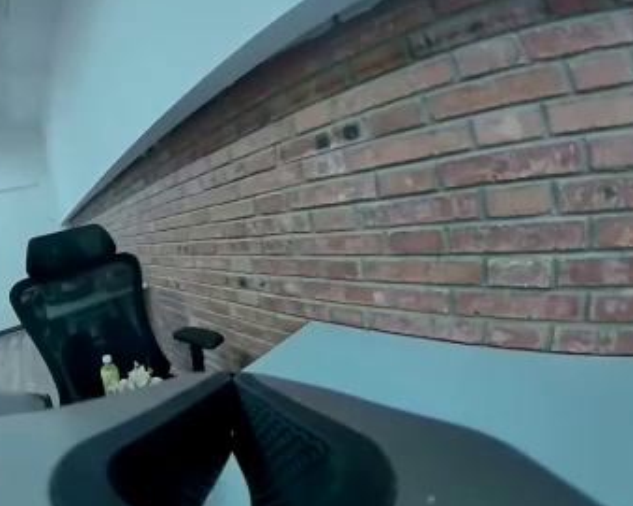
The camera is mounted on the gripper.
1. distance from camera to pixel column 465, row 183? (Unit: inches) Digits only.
18.7
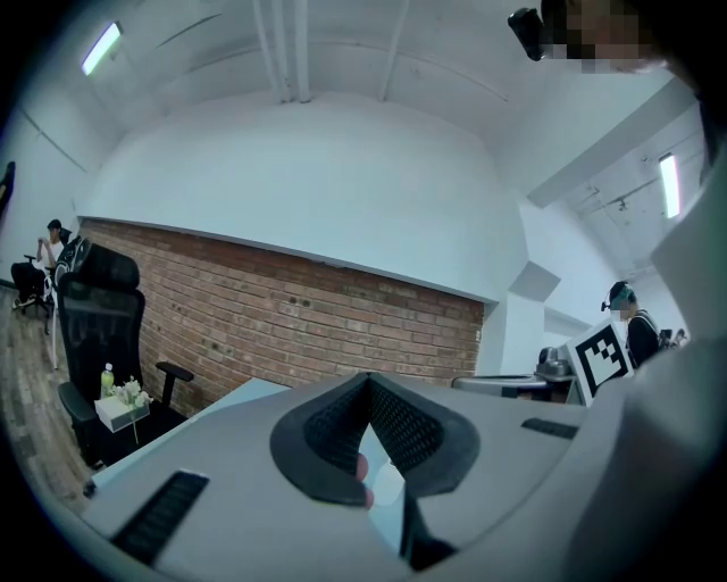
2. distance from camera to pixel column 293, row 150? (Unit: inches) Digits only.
33.4
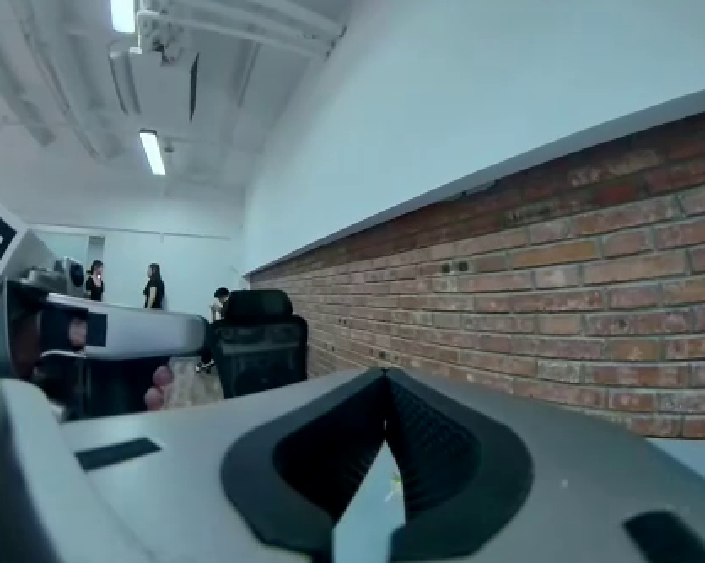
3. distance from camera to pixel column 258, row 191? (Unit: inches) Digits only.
127.1
